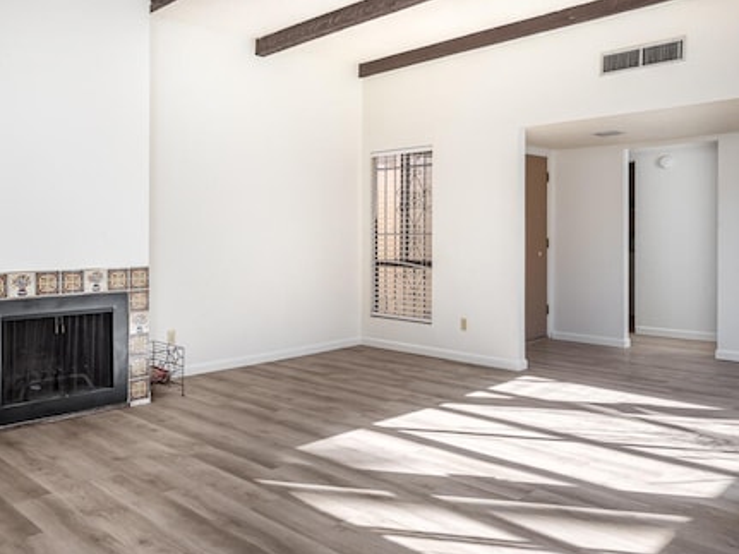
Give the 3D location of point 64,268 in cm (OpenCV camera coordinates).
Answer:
(-196, -6, 416)

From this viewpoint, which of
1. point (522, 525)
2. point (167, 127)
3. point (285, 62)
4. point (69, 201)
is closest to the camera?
point (522, 525)

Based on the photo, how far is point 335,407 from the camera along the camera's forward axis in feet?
15.0

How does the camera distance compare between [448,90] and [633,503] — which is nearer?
[633,503]

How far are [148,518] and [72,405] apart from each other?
6.11 feet

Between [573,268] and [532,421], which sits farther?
[573,268]

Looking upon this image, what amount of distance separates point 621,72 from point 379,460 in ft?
12.0

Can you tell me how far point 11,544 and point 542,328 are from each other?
6.59 m

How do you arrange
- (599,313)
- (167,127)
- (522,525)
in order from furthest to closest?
(599,313), (167,127), (522,525)

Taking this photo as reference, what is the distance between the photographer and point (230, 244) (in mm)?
5817

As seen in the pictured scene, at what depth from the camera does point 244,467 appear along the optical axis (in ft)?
10.9

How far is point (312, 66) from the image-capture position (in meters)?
6.57

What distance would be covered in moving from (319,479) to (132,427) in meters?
1.47

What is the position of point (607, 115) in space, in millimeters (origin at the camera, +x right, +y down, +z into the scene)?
(1864, -1262, 5514)

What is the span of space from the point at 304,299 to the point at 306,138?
157 centimetres

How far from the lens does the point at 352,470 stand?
3311mm

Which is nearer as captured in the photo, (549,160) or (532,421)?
(532,421)

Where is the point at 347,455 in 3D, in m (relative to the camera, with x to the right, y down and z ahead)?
(-0.12, 0.96, 3.55)

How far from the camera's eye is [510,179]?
6.02 metres

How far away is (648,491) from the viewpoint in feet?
10.3

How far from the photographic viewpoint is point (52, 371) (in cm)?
417

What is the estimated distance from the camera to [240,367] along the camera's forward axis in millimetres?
5848

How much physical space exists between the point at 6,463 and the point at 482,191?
4.46m
